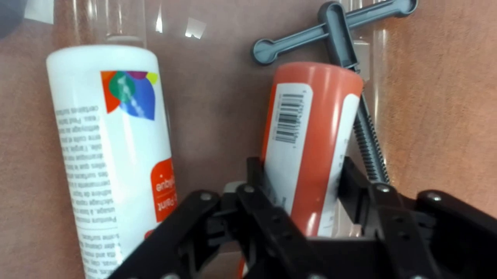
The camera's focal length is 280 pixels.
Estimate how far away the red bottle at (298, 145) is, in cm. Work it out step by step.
Actual size ≈ 4.3 cm
Opposite edges: (264, 139), (344, 155)
Size in pixels = √((344 − 264)² + (155 − 139)²) = 82 px
Distance = focal length × actual size / size in pixels = 280 × 4.3 / 82 = 14.7 cm
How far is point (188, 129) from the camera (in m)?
0.184
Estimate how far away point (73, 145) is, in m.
0.135
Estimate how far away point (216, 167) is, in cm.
19.0
